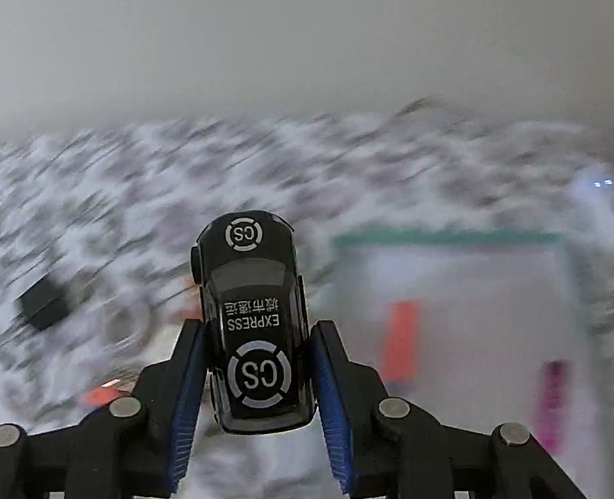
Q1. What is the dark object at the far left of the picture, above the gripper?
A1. It is a small black block shaped like a cube.

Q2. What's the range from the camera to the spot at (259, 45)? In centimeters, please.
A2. 48 cm.

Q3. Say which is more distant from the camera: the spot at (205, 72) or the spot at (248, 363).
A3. The spot at (205, 72).

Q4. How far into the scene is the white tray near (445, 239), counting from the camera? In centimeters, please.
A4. 36 cm.

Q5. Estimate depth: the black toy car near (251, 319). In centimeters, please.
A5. 11 cm.

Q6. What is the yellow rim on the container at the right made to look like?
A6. The rim is teal green, not yellow.

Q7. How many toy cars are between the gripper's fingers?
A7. Just one.

